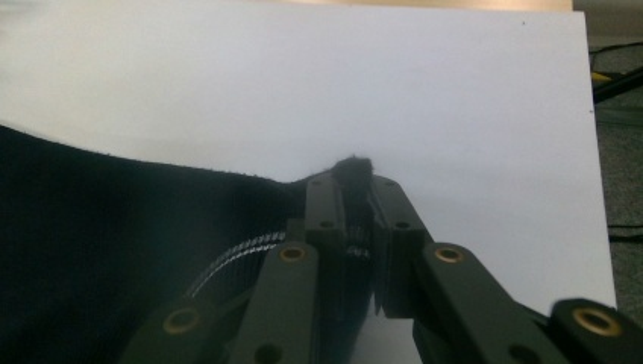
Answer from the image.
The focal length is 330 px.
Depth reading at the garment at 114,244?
6.8 inches
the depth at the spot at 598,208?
6.3 inches
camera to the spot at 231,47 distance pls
12.4 inches
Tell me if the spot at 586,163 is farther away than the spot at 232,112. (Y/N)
N
